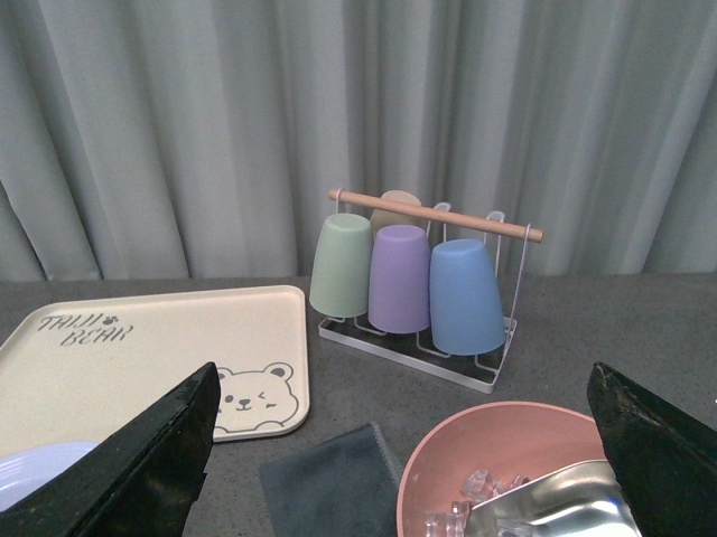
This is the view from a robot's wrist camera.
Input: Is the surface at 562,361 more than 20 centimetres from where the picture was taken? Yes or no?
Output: yes
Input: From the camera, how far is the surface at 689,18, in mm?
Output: Its depth is about 545 millimetres.
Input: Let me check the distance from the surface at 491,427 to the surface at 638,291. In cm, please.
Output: I get 46 centimetres.
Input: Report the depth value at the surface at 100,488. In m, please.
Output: Maybe 0.06 metres.
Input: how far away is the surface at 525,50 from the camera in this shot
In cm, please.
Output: 57 centimetres or so.
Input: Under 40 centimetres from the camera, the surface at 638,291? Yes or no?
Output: no
